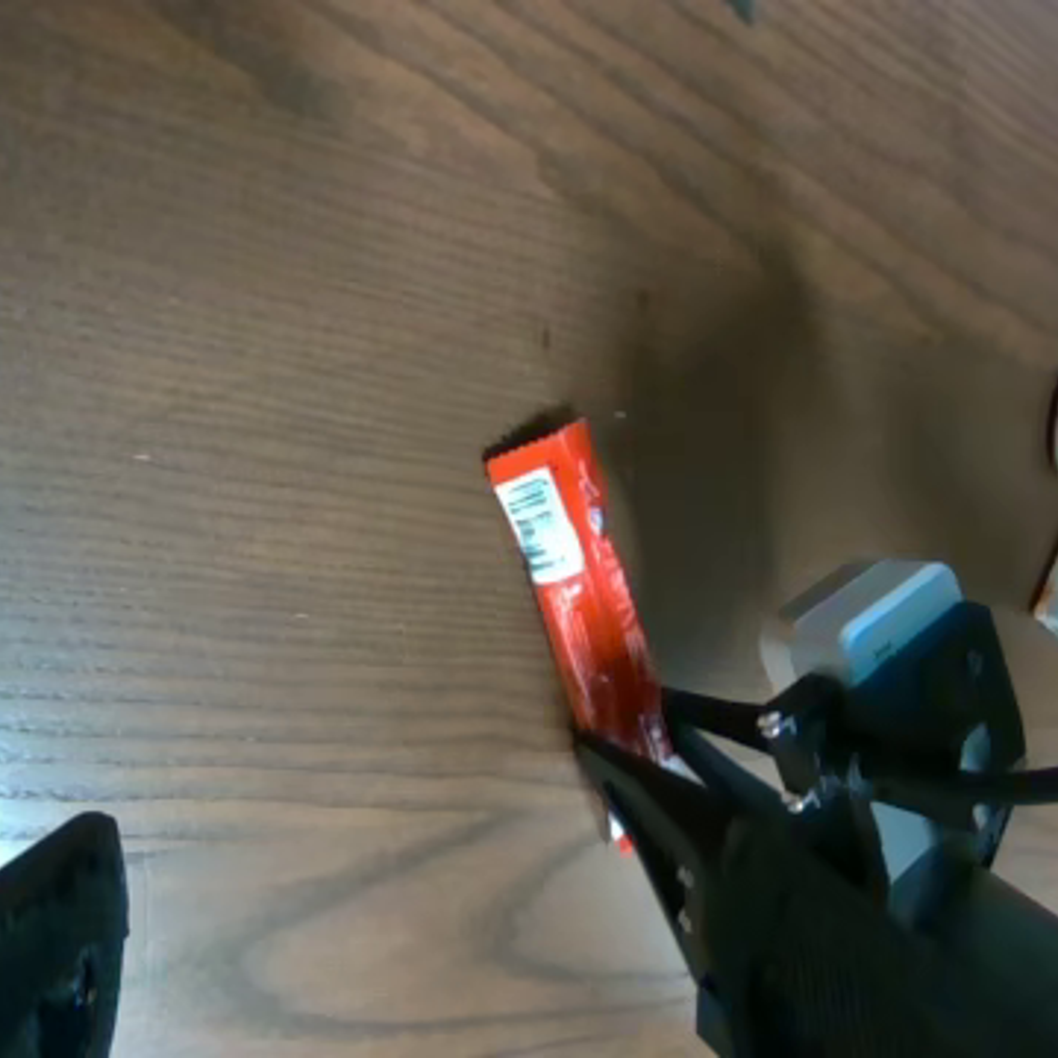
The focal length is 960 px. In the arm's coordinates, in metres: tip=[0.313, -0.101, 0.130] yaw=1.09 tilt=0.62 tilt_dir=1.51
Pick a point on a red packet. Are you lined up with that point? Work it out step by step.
Red packet: pixel (551, 483)
Going straight down, the gripper lands at: (59, 564)
Gap right in the image ≈ 0.131 m
Gap up in the image ≈ 0.009 m
Image right, in the arm's axes = (cos(yaw), sin(yaw)) = (cos(1.09), sin(1.09)) = (0.462, 0.887)
Image up, in the arm's axes = (-sin(yaw), cos(yaw)) = (-0.887, 0.462)
Move = gap right · image right + gap up · image up = 0.131 · (0.462, 0.887) + 0.009 · (-0.887, 0.462) = (0.053, 0.120) m
New position = tip + move = (0.313, -0.101) + (0.053, 0.120) = (0.366, 0.019) m
Distance to move = √(0.053² + 0.120²) = 0.131 m
Lined up (within 0.02 m)? 0.131 ≥ 0.02, so no
